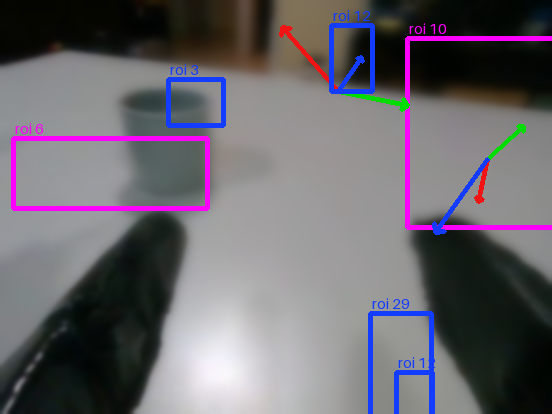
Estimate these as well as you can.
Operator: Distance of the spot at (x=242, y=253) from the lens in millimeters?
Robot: about 257 millimetres
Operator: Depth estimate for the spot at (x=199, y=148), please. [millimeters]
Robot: about 310 millimetres
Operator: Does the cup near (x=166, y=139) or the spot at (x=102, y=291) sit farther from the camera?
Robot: the cup near (x=166, y=139)
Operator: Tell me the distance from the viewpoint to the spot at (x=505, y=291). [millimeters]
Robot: about 66 millimetres
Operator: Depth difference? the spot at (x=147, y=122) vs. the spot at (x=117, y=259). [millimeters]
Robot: about 198 millimetres
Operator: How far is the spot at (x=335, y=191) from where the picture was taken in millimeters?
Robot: about 339 millimetres
